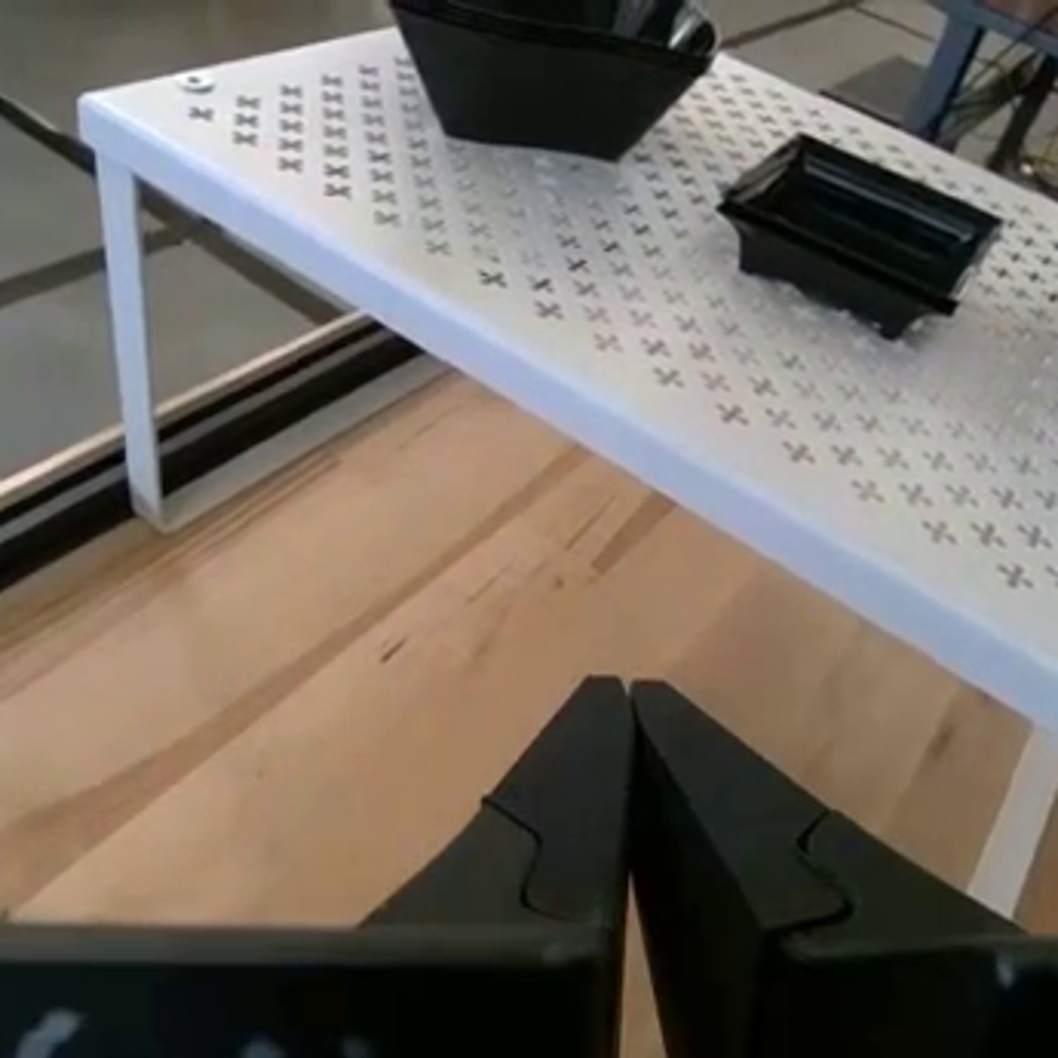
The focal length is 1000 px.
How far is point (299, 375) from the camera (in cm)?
40.9
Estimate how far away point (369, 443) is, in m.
0.411
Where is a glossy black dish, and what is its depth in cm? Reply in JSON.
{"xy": [854, 231], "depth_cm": 25.9}
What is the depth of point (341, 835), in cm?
28.8
